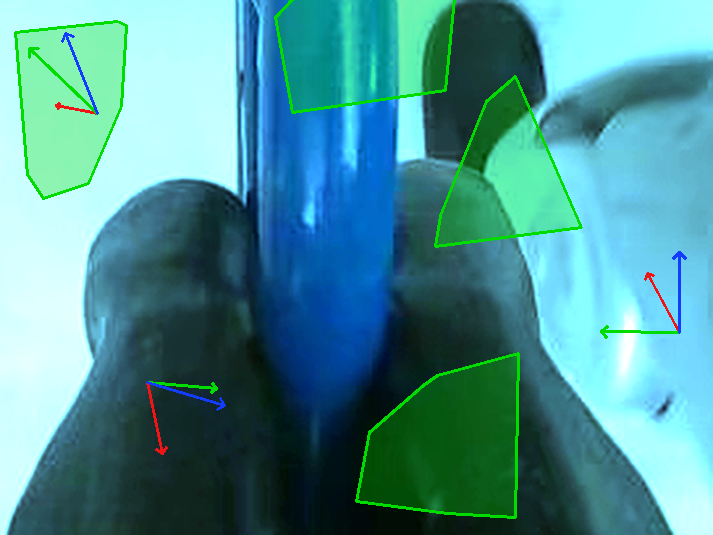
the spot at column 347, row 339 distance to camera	7 centimetres.
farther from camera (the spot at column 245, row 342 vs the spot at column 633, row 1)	The spot at column 633, row 1.
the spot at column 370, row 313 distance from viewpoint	7 centimetres.
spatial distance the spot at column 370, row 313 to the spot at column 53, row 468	2 centimetres.
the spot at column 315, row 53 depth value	7 centimetres.
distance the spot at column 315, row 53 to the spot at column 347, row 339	2 centimetres.
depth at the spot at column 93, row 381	7 centimetres.
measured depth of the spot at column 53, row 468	7 centimetres.
